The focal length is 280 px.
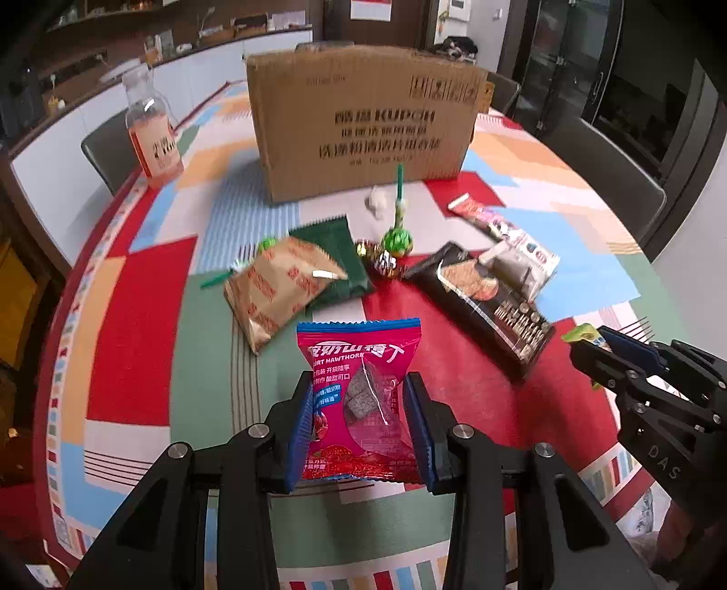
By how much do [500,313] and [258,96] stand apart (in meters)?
0.253

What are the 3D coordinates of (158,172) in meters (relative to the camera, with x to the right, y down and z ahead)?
(-0.290, -0.196, 0.288)

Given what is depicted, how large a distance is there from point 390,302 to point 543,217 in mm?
256

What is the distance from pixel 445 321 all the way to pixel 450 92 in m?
0.225

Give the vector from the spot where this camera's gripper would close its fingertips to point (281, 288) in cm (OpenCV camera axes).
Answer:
(-4.9, -4.7, 3.9)

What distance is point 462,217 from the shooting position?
272mm

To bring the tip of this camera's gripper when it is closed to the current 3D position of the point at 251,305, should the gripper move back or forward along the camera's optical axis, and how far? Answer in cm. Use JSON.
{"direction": "forward", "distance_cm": 4.1}

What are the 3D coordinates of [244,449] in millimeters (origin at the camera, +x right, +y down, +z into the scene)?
(-31, 38, 64)

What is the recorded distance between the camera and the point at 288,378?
173 mm

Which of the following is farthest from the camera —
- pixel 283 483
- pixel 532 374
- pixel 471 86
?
pixel 471 86

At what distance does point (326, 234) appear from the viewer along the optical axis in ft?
0.759

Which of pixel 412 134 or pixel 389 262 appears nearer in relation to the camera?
pixel 389 262

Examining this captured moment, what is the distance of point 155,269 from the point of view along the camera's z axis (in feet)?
0.719

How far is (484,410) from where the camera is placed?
0.165 metres

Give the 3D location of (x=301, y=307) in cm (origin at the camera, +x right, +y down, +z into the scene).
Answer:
(-3.9, -0.1, 18.0)

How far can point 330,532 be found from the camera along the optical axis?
0.121 metres

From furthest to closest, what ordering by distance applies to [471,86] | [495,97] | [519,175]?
[495,97], [519,175], [471,86]

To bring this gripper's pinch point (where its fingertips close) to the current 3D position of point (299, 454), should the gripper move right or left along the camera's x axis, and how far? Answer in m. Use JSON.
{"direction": "left", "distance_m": 0.018}

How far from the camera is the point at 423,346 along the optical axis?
7.47 inches

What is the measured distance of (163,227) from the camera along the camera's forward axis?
25.4cm

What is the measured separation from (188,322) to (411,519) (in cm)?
20.9

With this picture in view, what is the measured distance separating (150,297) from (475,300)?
0.275 meters

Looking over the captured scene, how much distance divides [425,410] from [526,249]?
0.735ft

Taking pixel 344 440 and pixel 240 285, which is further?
pixel 240 285

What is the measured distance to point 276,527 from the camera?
0.120 meters

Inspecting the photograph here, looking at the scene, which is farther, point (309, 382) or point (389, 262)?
point (389, 262)

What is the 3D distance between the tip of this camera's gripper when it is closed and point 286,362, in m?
0.069
